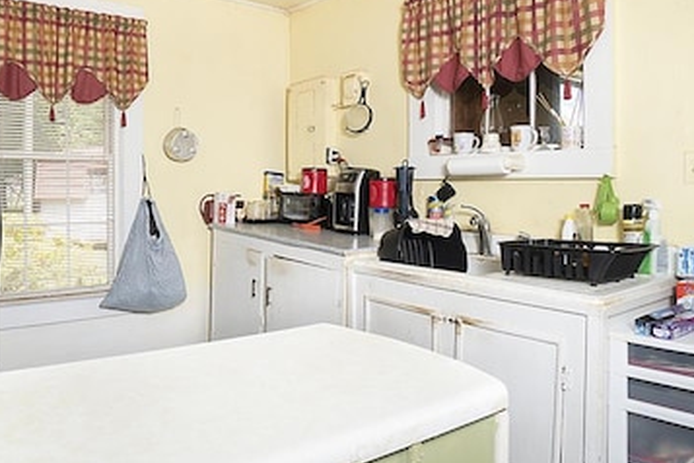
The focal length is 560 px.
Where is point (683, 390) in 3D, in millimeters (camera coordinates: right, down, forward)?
(898, 422, 1628)

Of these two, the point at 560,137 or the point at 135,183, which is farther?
the point at 135,183

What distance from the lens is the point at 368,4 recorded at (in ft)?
10.4

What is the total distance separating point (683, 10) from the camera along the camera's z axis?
6.63 ft

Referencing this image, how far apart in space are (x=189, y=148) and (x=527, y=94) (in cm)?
192

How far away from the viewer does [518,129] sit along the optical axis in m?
2.46

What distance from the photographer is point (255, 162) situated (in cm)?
363

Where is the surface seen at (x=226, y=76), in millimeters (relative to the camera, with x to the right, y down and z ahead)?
(-775, -987, 3463)

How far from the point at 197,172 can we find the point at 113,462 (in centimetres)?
304

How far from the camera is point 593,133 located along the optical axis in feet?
7.37

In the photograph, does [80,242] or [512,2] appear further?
[80,242]

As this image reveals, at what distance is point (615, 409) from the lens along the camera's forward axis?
5.49ft

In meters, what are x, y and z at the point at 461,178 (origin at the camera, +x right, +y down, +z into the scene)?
(0.54, -0.26, 2.73)

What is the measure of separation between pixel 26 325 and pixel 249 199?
58.6 inches

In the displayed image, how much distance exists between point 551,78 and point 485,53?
299 mm

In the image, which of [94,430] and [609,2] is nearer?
[94,430]

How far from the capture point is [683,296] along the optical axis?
183 centimetres

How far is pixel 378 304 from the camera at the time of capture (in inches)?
87.4

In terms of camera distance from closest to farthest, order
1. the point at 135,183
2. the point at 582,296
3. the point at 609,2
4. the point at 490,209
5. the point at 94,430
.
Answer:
the point at 94,430 < the point at 582,296 < the point at 609,2 < the point at 490,209 < the point at 135,183

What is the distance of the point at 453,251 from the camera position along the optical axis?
85.4 inches

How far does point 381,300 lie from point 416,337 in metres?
0.21

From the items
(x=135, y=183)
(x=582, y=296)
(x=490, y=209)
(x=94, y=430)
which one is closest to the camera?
(x=94, y=430)

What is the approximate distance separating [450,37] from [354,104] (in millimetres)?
723
